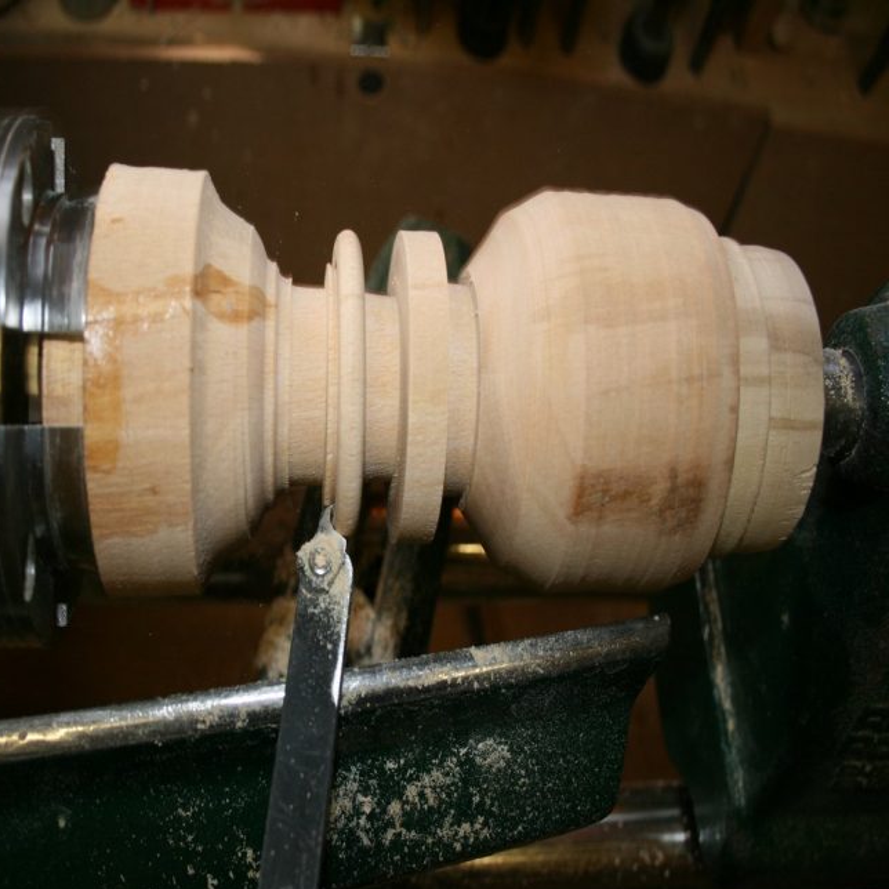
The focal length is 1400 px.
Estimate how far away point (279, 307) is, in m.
0.321
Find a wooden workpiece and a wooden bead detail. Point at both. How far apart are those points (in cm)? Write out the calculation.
Wooden workpiece: at (442, 387), depth: about 31.9 cm
Wooden bead detail: at (421, 384), depth: about 31.8 cm
Difference in the image plane: about 0.5 cm
Depth difference = 31.9 - 31.8 = 0.1 cm
Distance = sqrt(difference in the image plane^2 + depth difference^2) = sqrt(0.5^2 + 0.1^2) = 0.5 cm
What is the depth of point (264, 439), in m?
0.318
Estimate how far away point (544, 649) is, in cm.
35.2
